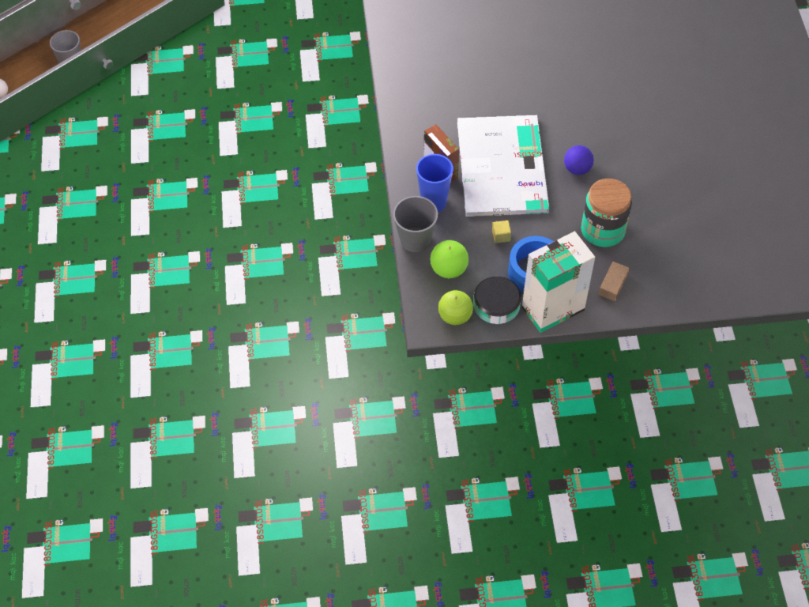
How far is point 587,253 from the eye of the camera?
90.88 inches

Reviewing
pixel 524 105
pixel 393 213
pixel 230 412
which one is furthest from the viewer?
pixel 230 412

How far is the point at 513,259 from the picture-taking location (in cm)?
245.4

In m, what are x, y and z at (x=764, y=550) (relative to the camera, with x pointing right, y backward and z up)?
(0.799, -3.007, -0.548)

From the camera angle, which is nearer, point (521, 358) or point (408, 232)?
point (408, 232)

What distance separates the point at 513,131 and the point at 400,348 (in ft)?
2.640

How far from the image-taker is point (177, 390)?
3.229 metres

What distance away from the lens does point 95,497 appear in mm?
3082

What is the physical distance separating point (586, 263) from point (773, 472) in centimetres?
106.7

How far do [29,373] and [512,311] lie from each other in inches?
54.68

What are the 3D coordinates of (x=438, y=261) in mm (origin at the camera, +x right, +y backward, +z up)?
(61, -2447, 76)

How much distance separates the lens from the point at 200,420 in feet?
10.455

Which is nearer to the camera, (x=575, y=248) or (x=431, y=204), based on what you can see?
(x=575, y=248)

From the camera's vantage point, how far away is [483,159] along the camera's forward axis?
2.621m

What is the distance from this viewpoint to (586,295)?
2405 millimetres

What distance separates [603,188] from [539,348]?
2.913ft

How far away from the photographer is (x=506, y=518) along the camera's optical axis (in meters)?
3.051
